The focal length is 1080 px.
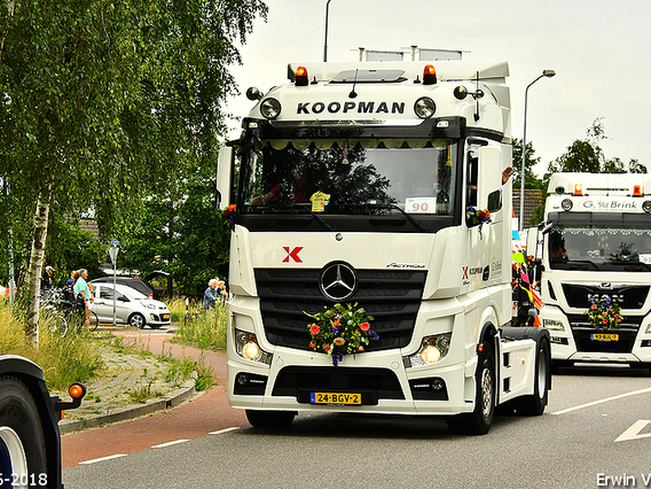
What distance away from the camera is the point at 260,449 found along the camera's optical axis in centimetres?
997

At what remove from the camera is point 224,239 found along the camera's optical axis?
62107 millimetres

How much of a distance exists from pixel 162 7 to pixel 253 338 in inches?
170

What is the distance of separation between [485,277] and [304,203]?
2.17 metres

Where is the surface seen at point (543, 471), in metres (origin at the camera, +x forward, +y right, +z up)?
(8.86, 1.80, -1.86)

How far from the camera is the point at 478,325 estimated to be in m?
10.8

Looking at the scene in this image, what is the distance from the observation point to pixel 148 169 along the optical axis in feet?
61.1

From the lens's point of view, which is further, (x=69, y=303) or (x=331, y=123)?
(x=69, y=303)

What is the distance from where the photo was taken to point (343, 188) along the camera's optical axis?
10493 millimetres

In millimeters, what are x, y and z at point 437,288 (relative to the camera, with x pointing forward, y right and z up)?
(10175, 1057, -417)

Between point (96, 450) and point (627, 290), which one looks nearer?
point (96, 450)

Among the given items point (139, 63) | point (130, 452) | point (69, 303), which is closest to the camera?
point (130, 452)

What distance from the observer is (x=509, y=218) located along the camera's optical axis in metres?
12.4

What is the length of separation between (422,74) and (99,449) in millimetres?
5323

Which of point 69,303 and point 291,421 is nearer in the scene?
point 291,421

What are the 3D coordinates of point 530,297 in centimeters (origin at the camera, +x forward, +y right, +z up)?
(1427, 271, -71)

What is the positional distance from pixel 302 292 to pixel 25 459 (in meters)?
5.84

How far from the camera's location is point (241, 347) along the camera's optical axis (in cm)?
1073

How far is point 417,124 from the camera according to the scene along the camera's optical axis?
10.5 meters

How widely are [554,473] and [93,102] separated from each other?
5.87 m

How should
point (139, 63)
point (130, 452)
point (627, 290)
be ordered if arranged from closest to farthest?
point (130, 452) < point (139, 63) < point (627, 290)

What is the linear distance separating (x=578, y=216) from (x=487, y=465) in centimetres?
1149

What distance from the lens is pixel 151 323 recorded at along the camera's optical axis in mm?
40011
